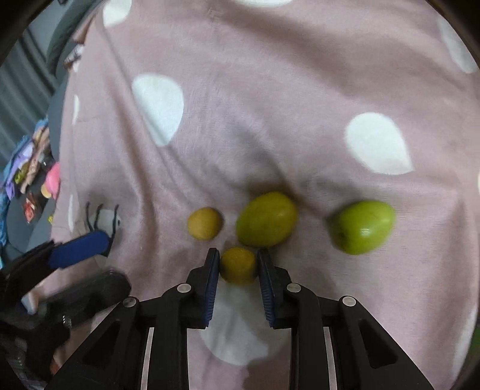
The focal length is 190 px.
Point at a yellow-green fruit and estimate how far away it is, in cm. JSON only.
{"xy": [269, 218], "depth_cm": 11.8}
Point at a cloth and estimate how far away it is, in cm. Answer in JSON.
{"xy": [215, 103], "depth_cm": 14.2}
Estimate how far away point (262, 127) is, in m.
0.14
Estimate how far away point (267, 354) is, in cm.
9.3
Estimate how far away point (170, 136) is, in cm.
15.5
